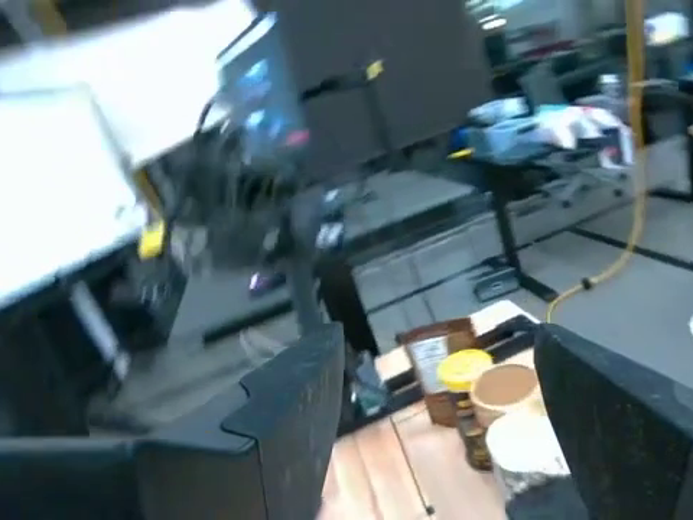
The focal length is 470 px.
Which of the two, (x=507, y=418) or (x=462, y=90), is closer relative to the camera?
(x=507, y=418)

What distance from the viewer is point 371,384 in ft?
2.70

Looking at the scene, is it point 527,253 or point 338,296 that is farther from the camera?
point 527,253

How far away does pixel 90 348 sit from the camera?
3038mm

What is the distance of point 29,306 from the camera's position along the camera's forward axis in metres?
2.59

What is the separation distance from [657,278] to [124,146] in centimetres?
332.6

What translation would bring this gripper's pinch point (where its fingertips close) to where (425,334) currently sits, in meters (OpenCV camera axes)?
(0.059, 0.058, 0.368)

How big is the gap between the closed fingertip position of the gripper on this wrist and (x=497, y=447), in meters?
0.26

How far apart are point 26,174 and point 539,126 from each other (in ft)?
8.83

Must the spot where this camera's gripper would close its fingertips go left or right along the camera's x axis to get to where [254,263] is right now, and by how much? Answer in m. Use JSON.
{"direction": "left", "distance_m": 0.111}

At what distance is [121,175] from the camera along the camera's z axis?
316.0 centimetres

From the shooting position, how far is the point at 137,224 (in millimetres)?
3205

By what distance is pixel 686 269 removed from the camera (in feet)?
7.14

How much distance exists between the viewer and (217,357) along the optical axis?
3.14 metres

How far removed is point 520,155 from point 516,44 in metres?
1.64

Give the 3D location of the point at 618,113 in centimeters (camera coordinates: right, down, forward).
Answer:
(150.2, -81.0, 241.7)

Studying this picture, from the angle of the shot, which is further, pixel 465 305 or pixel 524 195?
pixel 524 195

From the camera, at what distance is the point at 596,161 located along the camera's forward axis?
3.64 meters

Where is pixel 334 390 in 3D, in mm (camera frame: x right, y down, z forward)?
(-2, 26, 94)

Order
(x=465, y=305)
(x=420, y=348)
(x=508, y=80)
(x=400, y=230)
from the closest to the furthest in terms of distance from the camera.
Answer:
(x=420, y=348) < (x=400, y=230) < (x=465, y=305) < (x=508, y=80)

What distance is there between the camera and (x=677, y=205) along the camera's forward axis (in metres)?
2.85

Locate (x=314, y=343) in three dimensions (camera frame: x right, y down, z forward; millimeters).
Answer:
(-6, 17, 94)

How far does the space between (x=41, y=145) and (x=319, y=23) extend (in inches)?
66.72

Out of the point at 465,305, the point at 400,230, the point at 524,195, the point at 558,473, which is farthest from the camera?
the point at 524,195

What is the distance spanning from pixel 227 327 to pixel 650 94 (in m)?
2.49

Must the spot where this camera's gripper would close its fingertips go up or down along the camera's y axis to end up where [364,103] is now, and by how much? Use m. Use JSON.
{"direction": "up", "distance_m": 0.542}

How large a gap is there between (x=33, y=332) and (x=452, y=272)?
244.9 centimetres
